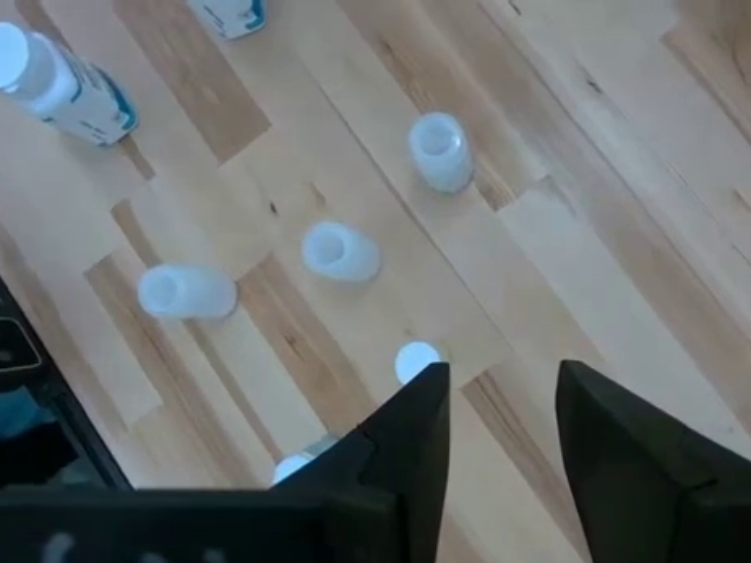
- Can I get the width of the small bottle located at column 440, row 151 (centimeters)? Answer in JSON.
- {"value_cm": 3.2}
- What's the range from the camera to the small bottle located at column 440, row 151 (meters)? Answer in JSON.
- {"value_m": 0.302}
